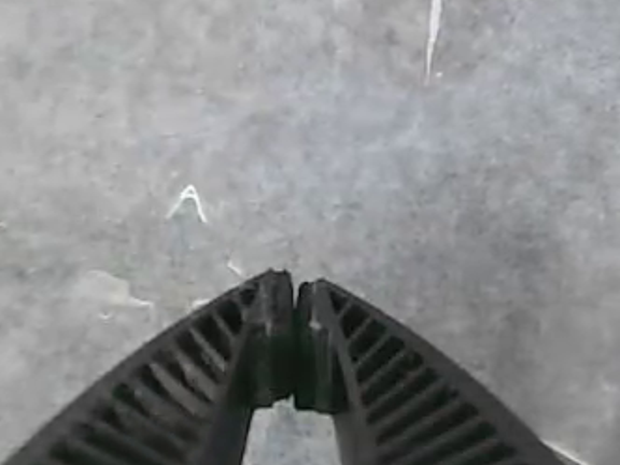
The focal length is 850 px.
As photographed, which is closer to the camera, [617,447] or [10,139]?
[617,447]

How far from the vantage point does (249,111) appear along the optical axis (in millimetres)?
176

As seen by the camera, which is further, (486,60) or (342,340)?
(486,60)

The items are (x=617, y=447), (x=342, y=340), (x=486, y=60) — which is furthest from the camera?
(x=486, y=60)

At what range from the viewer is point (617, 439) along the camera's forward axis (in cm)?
15.0

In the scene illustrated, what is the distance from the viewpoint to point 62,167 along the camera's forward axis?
18.0 cm

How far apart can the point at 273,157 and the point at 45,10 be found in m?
0.07

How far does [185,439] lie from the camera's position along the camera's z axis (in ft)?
0.32

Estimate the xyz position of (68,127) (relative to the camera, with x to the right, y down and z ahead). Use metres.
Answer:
(-0.052, -0.022, 0.182)

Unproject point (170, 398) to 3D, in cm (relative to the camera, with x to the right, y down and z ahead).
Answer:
(-1.7, 2.0, 10.4)

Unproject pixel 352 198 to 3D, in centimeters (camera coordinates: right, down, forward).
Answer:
(0.8, -0.7, 16.8)

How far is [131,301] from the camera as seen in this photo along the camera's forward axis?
17.0 cm

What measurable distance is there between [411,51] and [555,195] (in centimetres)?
4.2

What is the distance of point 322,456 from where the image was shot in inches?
6.18

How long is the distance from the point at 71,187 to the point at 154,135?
0.066 ft

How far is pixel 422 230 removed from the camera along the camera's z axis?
0.16 meters

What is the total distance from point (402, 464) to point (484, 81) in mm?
99

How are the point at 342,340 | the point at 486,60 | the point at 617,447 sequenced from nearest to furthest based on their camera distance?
the point at 342,340 → the point at 617,447 → the point at 486,60

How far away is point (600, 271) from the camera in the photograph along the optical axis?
0.515 ft

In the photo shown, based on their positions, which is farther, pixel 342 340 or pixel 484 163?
pixel 484 163

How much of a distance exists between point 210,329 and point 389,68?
0.256ft

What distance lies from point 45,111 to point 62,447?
106 millimetres

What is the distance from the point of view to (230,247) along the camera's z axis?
17.0 centimetres
